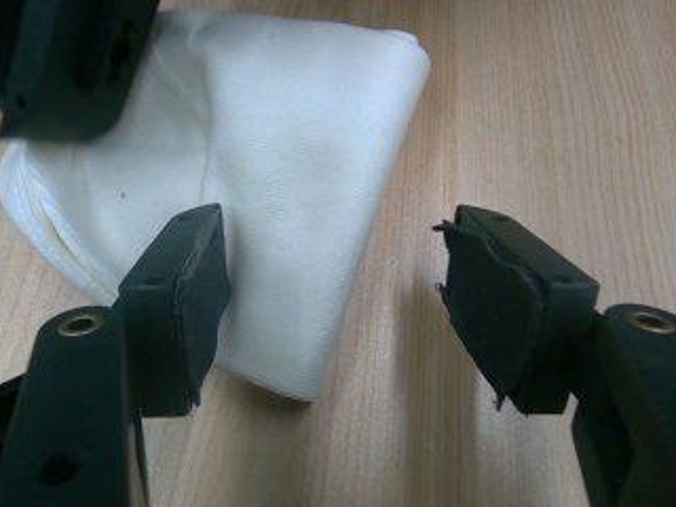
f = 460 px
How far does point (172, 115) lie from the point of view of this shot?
Roughly 10.2 centimeters.
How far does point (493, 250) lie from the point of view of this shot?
Roughly 8.1 centimeters.
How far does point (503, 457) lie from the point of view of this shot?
Roughly 9.8 centimeters.
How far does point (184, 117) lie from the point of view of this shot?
Roughly 10.2 centimeters.
